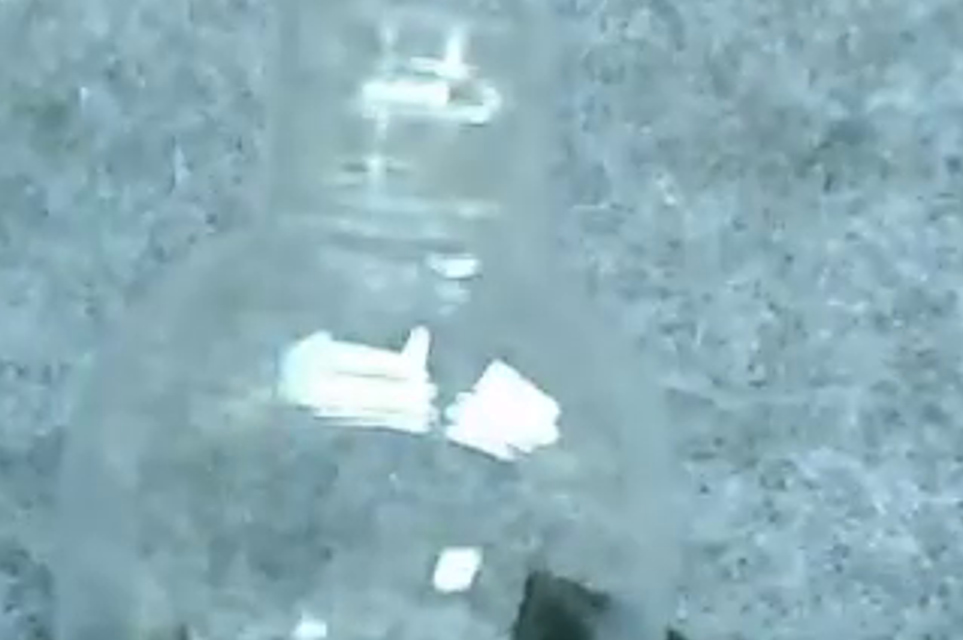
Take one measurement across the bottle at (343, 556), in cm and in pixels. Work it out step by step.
True size ≈ 6.3 cm
Edges: (62, 542), (671, 573)
Size in pixels = sqrt((671 - 62)^2 + (573 - 542)^2) = 610 px
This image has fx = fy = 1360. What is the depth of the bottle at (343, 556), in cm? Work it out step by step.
Depth = focal length * true size / size in pixels = 1360 * 6.3 / 610 = 14.0 cm
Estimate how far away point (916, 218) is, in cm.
15.4
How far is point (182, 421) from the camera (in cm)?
14.0
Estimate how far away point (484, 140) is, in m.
0.149
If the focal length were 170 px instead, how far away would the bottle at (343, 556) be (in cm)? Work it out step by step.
Depth = focal length * true size / size in pixels = 170 * 6.3 / 610 = 1.8 cm
